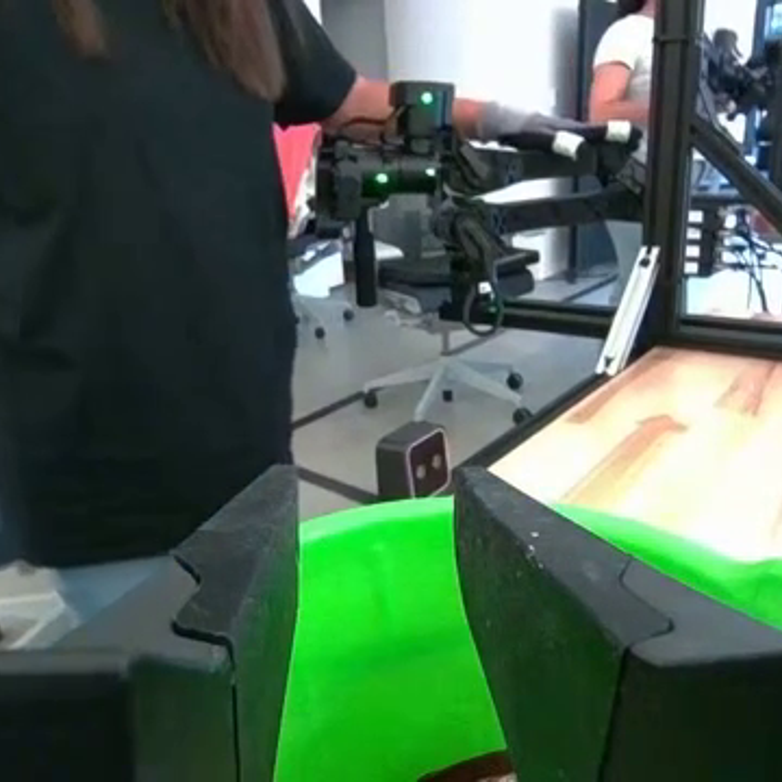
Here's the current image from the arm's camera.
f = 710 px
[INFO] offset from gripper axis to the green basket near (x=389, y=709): right 0.01 m / down 0.12 m
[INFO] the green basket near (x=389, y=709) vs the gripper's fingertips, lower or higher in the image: lower
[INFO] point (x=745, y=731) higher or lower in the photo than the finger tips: lower
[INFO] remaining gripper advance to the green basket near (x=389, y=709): 0.08 m
